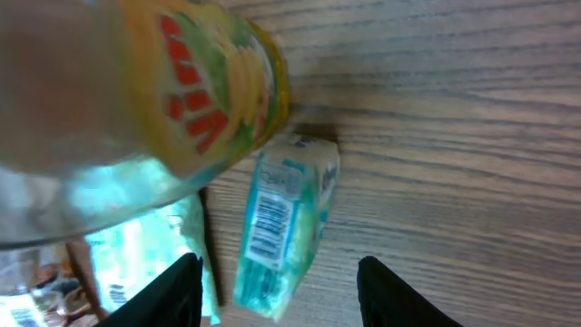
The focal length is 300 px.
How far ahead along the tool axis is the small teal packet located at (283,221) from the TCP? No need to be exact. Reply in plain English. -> For the fingertips to be even with the small teal packet located at (283,221), the arm must advance 1 in.
